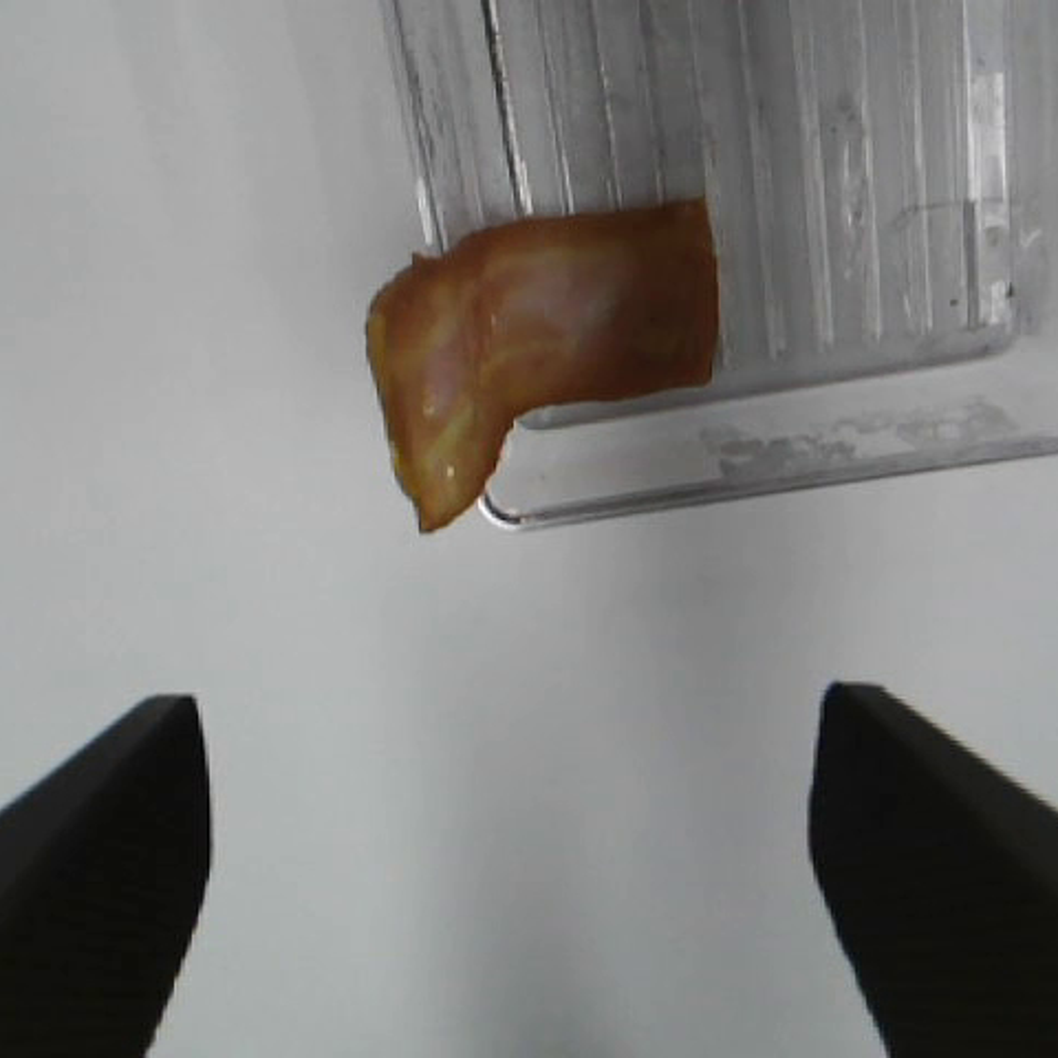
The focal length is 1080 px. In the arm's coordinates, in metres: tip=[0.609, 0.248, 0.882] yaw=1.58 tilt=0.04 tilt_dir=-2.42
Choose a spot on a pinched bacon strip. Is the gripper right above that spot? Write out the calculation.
Pinched bacon strip: pixel (560, 309)
Spot straight below the gripper: (512, 453)
Offset right in the image ≈ 0.010 m
Offset up in the image ≈ 0.026 m
Image right, in the arm's axes = (cos(yaw), sin(yaw)) = (cos(1.58), sin(1.58)) = (-0.009, 1.000)
Image up, in the arm's axes = (-sin(yaw), cos(yaw)) = (-1.000, -0.009)
Move = offset right · image right + offset up · image up = 0.010 · (-0.009, 1.000) + 0.026 · (-1.000, -0.009) = (-0.026, 0.010) m
New position = tip + move = (0.609, 0.248) + (-0.026, 0.010) = (0.583, 0.258) m
Length of the move = √((-0.026)² + 0.010²) = 0.028 m
Lined up (within 0.02 m)? 0.028 ≥ 0.02, so no
